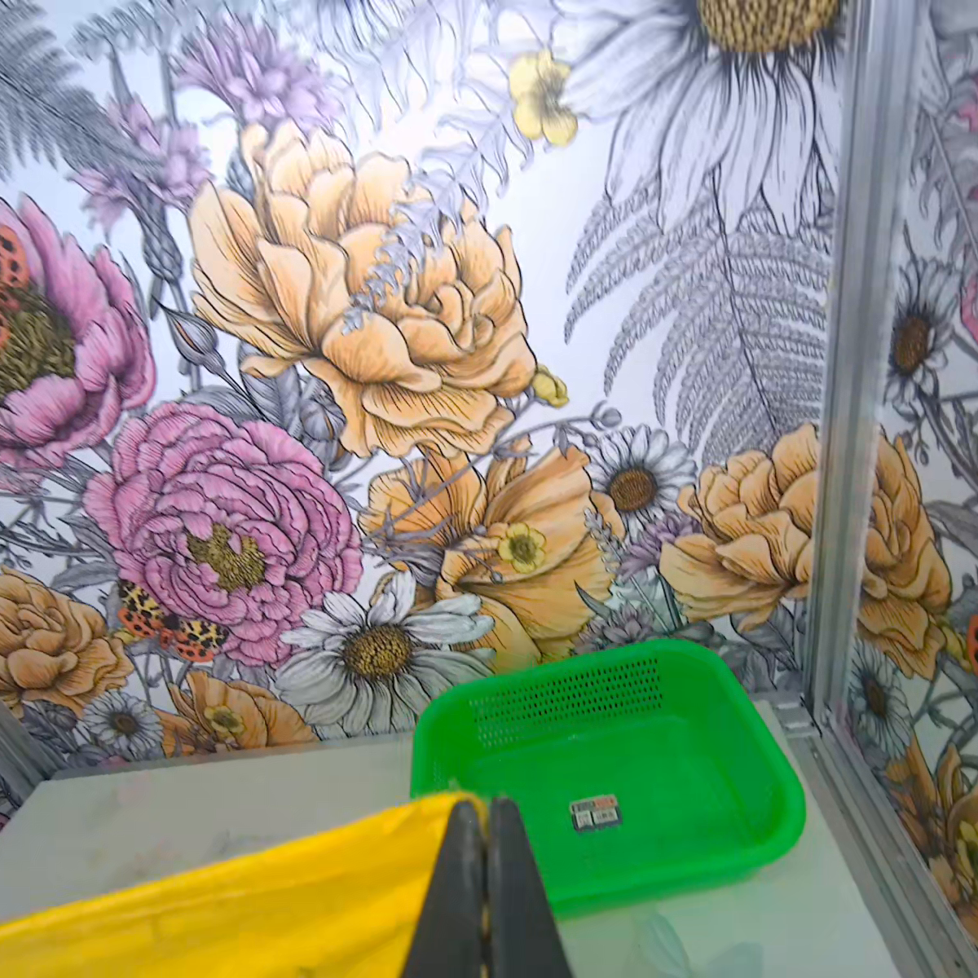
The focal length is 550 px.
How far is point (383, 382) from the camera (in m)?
0.583
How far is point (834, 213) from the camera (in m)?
0.478
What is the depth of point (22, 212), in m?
0.533
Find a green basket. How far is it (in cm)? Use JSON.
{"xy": [627, 745], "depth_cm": 68.0}
